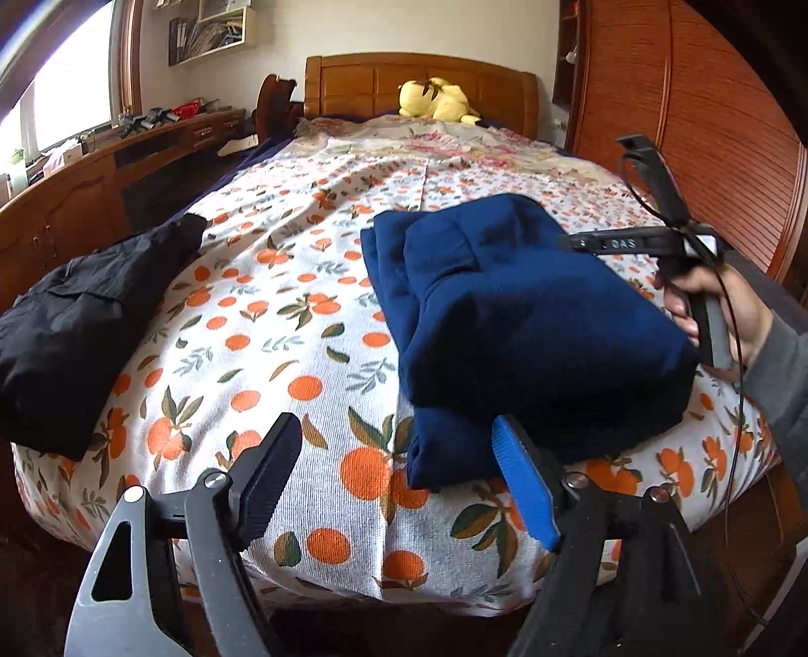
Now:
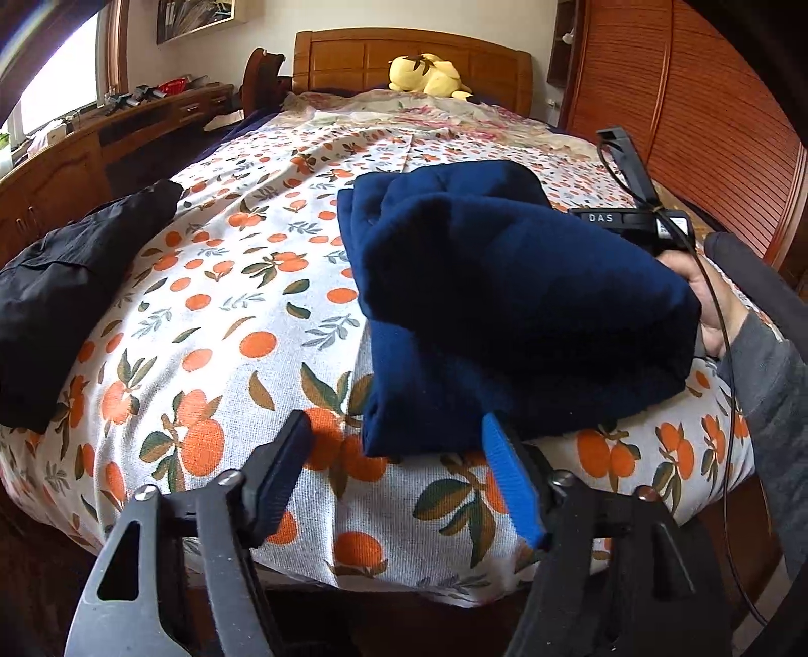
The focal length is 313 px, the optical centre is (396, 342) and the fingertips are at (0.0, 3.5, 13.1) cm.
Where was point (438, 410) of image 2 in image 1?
[471, 448]
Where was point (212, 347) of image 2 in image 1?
[259, 389]
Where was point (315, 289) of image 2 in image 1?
[351, 333]
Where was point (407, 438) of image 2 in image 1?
[446, 472]
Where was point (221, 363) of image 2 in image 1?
[271, 405]
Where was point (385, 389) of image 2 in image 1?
[424, 430]
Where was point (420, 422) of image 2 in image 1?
[457, 459]
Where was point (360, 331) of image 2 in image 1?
[397, 374]
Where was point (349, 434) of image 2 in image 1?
[396, 470]
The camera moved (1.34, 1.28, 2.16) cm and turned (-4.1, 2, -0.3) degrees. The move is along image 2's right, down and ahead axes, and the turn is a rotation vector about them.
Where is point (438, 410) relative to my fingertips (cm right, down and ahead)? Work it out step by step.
Same point in image 1: (471, 448)
Lens distortion: too large to triangulate
Estimated depth ≈ 11.8 cm
Right of the camera = (x - centre x) * depth / focal length = (438 - 396) * 11.8 / 313 = 1.6 cm
Down from the camera = (y - centre y) * depth / focal length = (410 - 342) * 11.8 / 313 = 2.6 cm
Offset = (right, down, depth) - fingertips = (1.6, 2.6, 11.8) - (0.0, 3.5, 13.1) = (1.6, -0.9, -1.3) cm
Would closing now pinch that exact spot? maybe
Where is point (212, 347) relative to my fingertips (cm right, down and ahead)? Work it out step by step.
Same point in image 1: (259, 389)
Lens distortion: too large to triangulate
Estimated depth ≈ 15.4 cm
Right of the camera ≈ -10.3 cm
Down from the camera ≈ 0.3 cm
Offset = (right, down, depth) - fingertips = (-10.3, 0.3, 15.4) - (0.0, 3.5, 13.1) = (-10.3, -3.2, 2.3) cm
Would closing now pinch that exact spot? no
